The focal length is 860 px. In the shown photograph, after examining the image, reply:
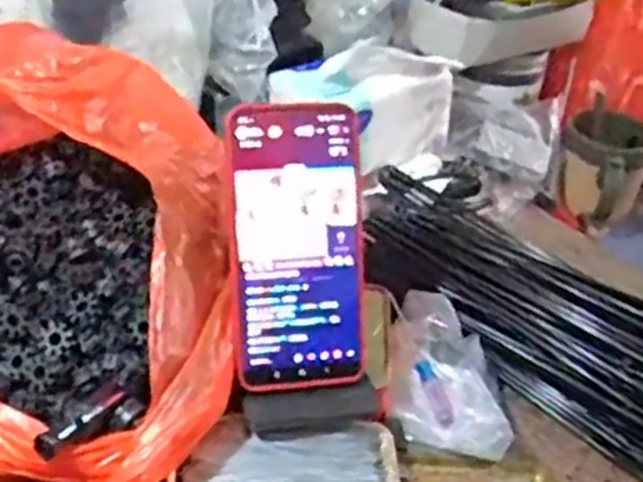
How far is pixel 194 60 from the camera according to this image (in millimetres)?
732

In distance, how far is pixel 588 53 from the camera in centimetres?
94.8

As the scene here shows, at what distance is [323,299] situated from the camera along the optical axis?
50.8cm

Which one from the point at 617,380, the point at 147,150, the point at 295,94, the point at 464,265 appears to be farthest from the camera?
the point at 295,94

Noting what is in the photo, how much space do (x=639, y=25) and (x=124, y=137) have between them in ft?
2.117

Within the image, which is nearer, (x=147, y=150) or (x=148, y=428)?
(x=148, y=428)

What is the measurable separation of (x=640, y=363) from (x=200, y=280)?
29.2 centimetres

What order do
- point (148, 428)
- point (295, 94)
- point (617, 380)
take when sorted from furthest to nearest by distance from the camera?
point (295, 94)
point (617, 380)
point (148, 428)

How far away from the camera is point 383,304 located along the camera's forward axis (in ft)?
1.992

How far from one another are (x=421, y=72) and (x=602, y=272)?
0.764 feet

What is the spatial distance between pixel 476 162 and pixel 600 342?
0.282m

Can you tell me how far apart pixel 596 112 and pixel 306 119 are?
0.451 metres

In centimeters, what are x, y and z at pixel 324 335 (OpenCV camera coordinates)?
(0.2, 5.6, 51.3)

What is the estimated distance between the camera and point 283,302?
0.503 m

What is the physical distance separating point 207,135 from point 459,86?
414 mm

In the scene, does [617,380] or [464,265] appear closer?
[617,380]

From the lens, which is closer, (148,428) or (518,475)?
(148,428)

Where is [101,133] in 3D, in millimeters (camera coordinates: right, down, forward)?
(-127, -62, 498)

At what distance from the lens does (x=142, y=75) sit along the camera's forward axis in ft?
1.754

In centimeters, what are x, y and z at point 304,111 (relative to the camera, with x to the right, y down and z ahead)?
(-1.0, -7.5, 49.8)

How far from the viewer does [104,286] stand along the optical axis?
50.4 centimetres

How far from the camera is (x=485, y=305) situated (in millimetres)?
620

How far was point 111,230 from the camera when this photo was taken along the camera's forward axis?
0.539 m
